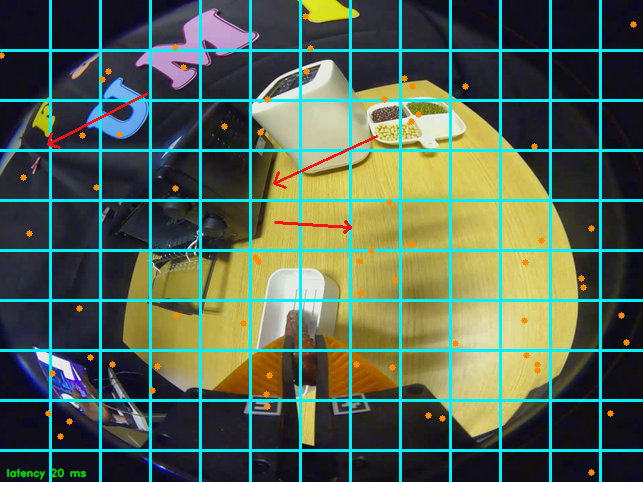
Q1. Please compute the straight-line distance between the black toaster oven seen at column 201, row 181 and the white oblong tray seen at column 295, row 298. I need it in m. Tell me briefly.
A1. 0.208 m or so.

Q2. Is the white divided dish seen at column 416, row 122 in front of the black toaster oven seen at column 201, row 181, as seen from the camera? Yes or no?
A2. No.

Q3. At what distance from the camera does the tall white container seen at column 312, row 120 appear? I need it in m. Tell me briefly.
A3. 0.240 m or so.

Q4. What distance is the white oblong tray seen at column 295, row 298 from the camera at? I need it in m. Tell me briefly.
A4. 0.255 m, roughly.

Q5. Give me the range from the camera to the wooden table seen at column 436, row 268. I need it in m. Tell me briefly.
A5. About 0.213 m from the camera.

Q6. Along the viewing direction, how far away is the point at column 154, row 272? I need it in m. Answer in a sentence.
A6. The depth is 0.526 m.

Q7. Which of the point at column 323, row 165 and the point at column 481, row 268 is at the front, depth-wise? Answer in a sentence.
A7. It looks like the point at column 481, row 268 is nearer.

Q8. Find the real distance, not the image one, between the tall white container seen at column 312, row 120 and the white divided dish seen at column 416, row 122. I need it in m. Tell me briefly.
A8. Close to 0.183 m.

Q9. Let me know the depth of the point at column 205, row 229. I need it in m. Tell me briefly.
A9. 0.282 m or so.

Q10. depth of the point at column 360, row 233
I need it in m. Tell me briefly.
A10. About 0.273 m from the camera.

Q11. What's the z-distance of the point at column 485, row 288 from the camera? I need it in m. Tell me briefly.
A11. 0.176 m.

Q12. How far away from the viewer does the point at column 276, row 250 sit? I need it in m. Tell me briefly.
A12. 0.322 m from the camera.

